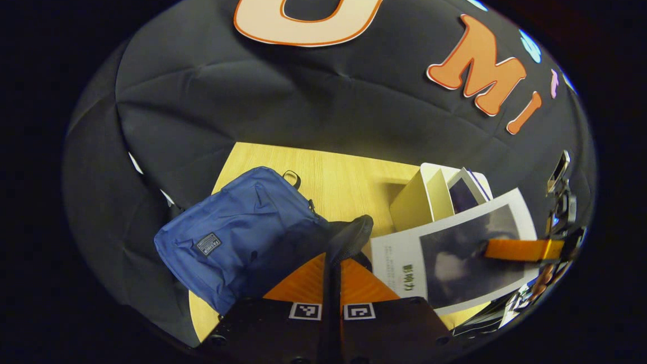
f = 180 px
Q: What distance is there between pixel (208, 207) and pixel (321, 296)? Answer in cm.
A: 30.5 cm
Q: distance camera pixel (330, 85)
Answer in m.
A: 0.365 m
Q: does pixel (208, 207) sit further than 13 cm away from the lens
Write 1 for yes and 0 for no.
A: 1
